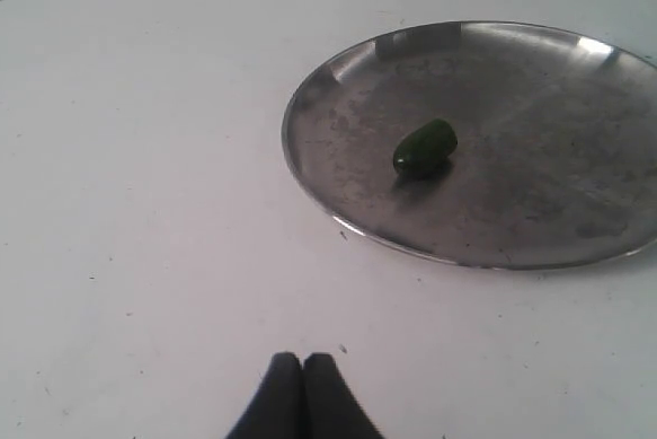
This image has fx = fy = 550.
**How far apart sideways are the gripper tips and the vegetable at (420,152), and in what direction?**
Maybe 2.8 in right.

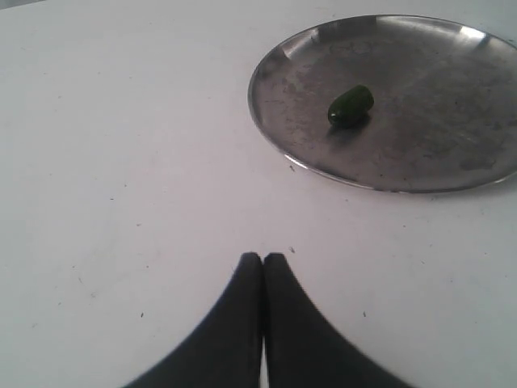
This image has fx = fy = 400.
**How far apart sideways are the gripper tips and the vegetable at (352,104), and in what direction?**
Maybe 2.9 in right.

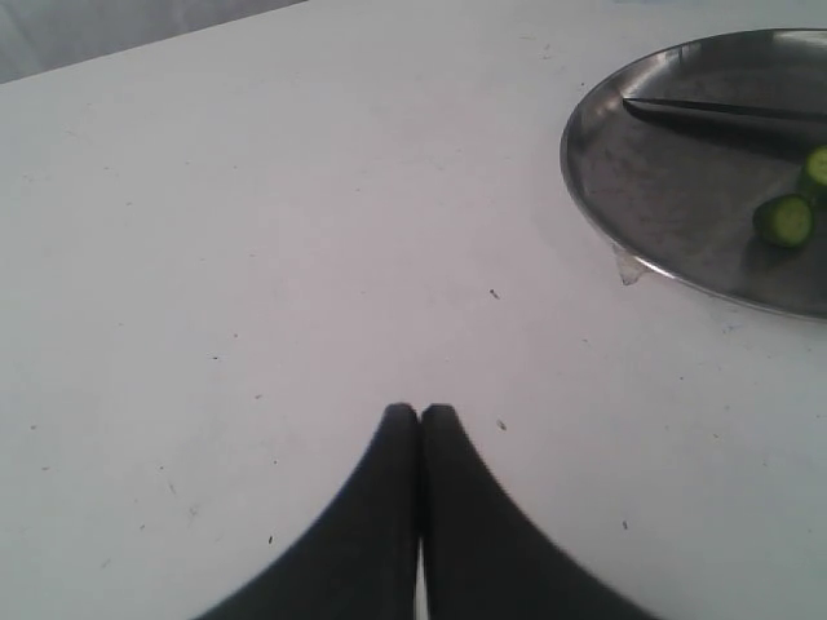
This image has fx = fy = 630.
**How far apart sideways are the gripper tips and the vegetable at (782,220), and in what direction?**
Maybe 6.3 in right.

